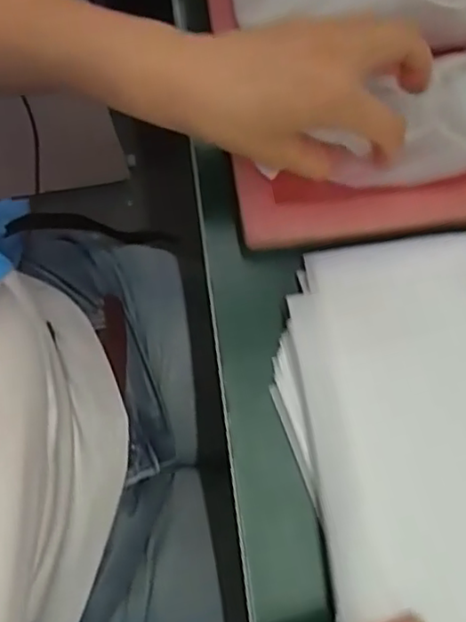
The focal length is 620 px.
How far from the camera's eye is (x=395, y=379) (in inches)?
14.72

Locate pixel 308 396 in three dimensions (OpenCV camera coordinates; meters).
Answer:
(0.043, 0.045, 0.379)

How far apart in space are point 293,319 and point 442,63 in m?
0.169

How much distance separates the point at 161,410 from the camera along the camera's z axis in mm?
515

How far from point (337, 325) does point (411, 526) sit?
0.112m

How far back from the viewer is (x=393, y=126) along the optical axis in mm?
307

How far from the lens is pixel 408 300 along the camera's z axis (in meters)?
0.368

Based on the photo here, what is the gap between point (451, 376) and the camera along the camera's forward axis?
1.210ft

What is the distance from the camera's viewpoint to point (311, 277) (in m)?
0.375

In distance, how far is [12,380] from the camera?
0.278m

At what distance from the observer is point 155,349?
0.520 meters

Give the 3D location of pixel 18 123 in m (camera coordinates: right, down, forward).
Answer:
(-0.222, -0.198, 0.612)

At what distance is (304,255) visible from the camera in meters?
0.377

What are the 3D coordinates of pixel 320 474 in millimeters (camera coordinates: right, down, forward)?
(49, 88, 376)
